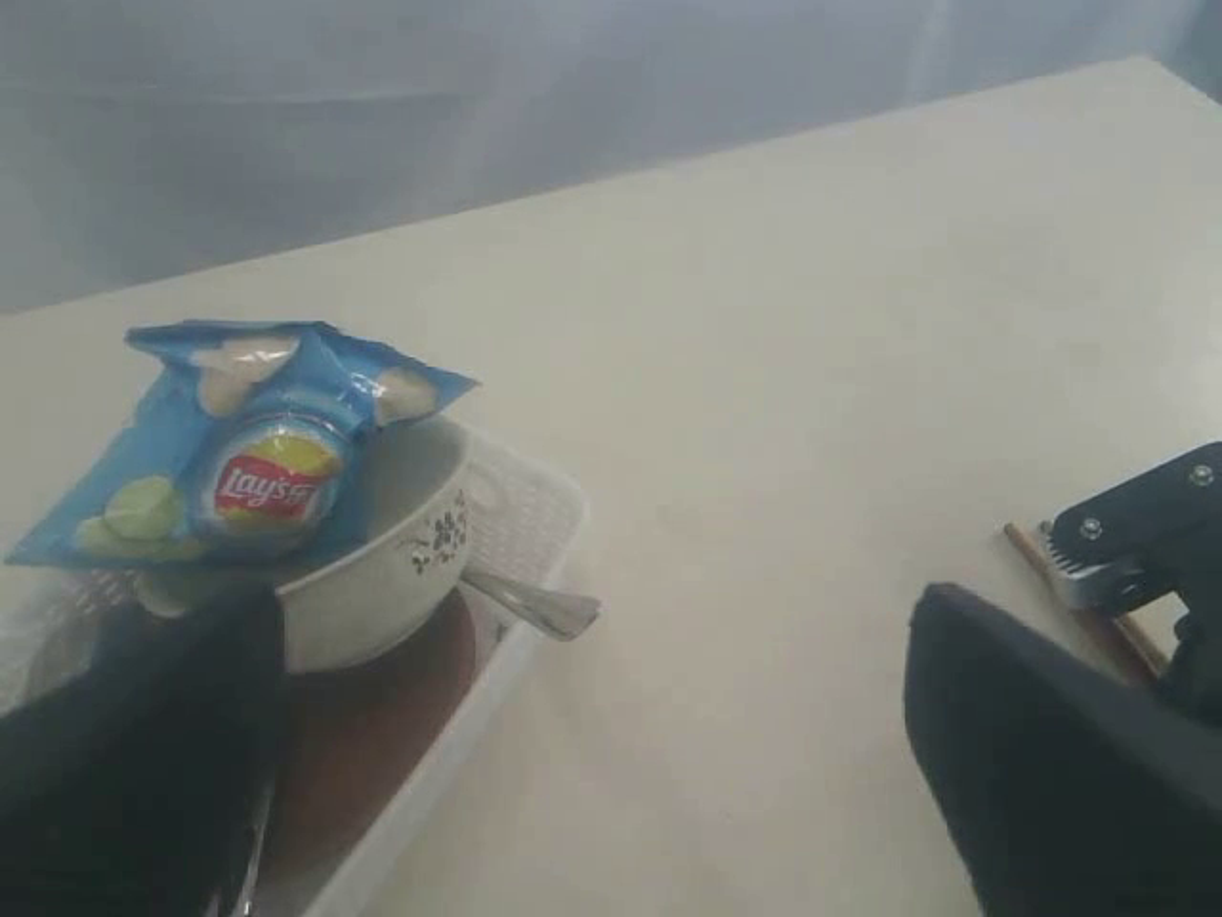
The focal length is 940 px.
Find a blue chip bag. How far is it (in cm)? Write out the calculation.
Location: (235, 463)
Edges: (241, 323), (241, 562)
Apparent size = 562 - 323 = 239 px
True size ≈ 8.8 cm
Distance = focal length × true size / apparent size = 940 × 8.8 / 239 = 34.6 cm
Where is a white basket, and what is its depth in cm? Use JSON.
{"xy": [527, 511], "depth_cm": 47.7}
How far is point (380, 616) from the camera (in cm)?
32.6
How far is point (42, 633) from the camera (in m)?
0.341
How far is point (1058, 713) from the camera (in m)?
0.087
